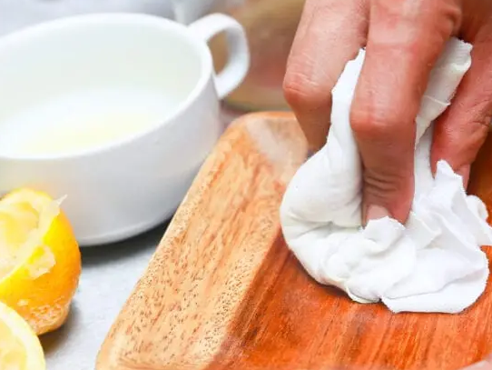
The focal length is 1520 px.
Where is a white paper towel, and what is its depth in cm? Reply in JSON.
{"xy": [389, 245], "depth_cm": 51.0}
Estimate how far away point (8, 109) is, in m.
0.574
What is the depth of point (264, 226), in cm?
53.7
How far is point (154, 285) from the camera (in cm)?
49.8
